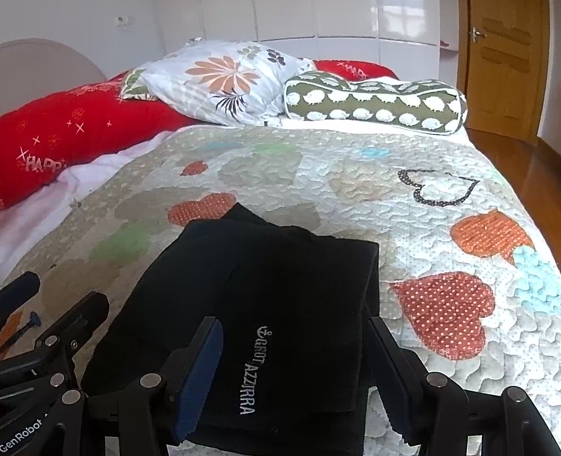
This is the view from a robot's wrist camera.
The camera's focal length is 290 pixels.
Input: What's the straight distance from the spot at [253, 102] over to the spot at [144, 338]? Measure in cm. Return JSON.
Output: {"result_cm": 60.7}
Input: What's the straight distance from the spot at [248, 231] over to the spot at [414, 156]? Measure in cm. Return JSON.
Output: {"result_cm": 32.7}
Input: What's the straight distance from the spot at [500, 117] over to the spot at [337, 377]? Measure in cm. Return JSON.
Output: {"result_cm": 293.5}
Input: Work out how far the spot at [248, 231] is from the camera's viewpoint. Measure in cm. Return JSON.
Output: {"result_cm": 24.2}
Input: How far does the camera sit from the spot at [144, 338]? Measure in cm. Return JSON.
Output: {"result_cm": 17.2}
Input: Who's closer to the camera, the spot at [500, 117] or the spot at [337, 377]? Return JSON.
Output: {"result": "spot at [337, 377]"}
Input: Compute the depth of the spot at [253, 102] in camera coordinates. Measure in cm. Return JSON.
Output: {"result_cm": 64.6}
